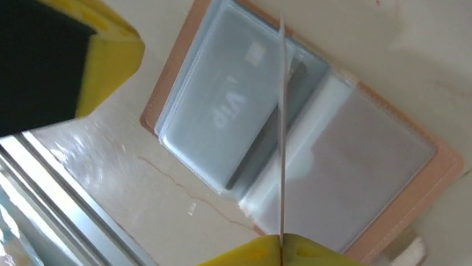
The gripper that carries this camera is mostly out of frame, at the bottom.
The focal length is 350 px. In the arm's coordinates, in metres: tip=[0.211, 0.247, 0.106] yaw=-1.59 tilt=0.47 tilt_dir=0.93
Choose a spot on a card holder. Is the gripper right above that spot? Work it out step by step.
Card holder: at (384, 139)
Spot straight below the gripper: (344, 168)
Error right in the picture ≈ 0.018 m
Error up in the picture ≈ 0.016 m
Picture right, in the arm's axes = (cos(yaw), sin(yaw)) = (cos(-1.59), sin(-1.59)) = (-0.019, -1.000)
Picture up, in the arm's axes = (-sin(yaw), cos(yaw)) = (1.000, -0.019)
Move = error right × picture right + error up × picture up = 0.018 × (-0.019, -1.000) + 0.016 × (1.000, -0.019) = (0.016, -0.018) m
New position = tip + move = (0.211, 0.247) + (0.016, -0.018) = (0.227, 0.229) m
Distance to move = √(0.016² + (-0.018)²) = 0.024 m
Lined up (within 0.02 m)? 0.024 ≥ 0.02, so no
